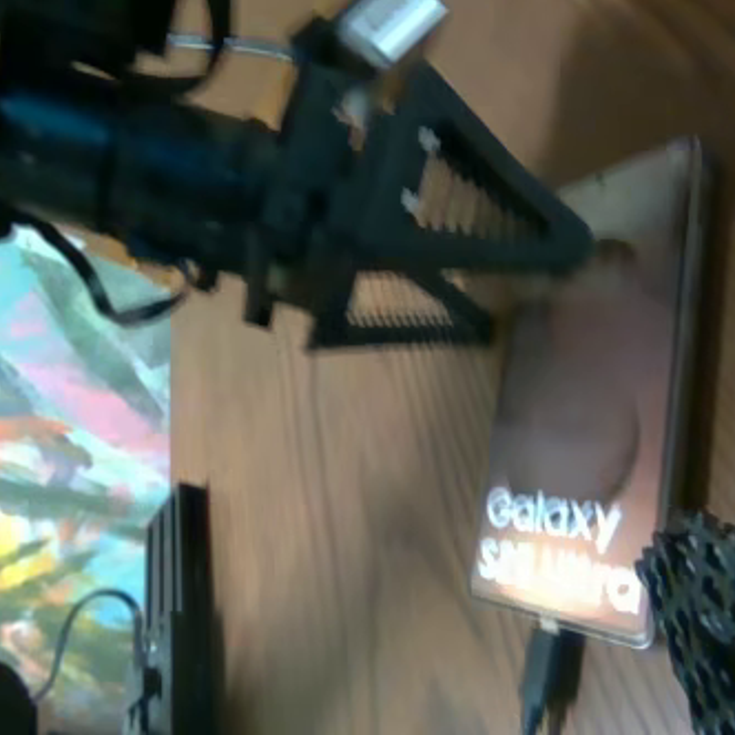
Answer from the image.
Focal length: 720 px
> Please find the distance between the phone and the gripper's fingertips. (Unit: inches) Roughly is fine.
I'd put it at 7 inches.
